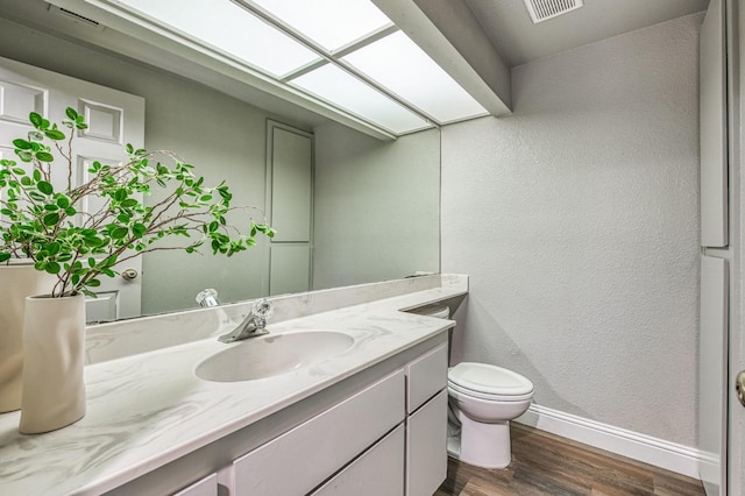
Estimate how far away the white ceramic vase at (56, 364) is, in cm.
58.5
